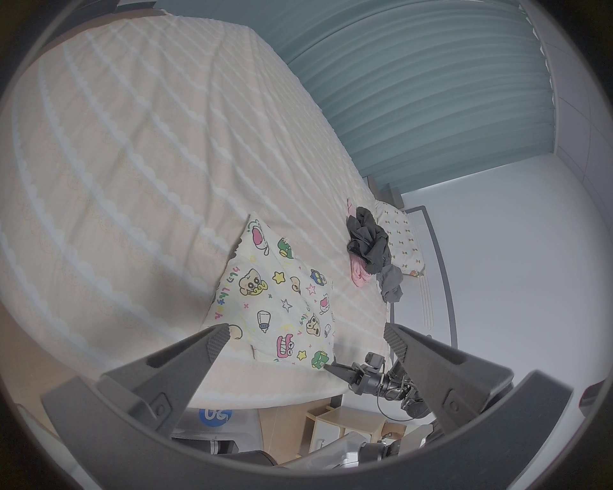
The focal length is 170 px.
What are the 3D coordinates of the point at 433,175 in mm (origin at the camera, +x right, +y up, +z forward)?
(1373, 742, 1410)

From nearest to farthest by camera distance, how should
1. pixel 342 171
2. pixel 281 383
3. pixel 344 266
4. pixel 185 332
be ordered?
pixel 185 332
pixel 281 383
pixel 344 266
pixel 342 171

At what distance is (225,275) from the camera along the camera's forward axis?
0.743 feet

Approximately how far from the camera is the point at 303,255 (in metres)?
0.426

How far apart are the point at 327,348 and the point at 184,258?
0.340 meters

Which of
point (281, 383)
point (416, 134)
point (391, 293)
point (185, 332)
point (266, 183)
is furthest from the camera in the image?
point (416, 134)

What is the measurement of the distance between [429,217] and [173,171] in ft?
5.889

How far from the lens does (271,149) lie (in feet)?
1.367

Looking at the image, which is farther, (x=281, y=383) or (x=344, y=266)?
(x=344, y=266)

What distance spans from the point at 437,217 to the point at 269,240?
1641mm

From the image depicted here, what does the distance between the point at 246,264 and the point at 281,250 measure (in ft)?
0.293

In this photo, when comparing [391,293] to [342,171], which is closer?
[342,171]

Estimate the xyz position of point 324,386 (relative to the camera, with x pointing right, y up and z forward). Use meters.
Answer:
(0.054, -0.397, 0.374)

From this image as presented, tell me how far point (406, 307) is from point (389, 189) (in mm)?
1253

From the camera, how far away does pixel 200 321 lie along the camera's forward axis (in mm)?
198

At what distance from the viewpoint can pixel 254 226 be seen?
0.290 m

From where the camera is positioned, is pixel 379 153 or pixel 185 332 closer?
pixel 185 332

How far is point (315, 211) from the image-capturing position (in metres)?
0.537

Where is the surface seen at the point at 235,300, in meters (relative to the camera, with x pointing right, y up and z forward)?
(-0.103, -0.083, 0.225)

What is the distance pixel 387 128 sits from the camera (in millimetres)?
1168

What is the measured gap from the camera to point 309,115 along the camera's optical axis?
73.7 cm

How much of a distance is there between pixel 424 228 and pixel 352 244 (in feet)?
3.587

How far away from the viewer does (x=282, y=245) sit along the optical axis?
33.4 centimetres
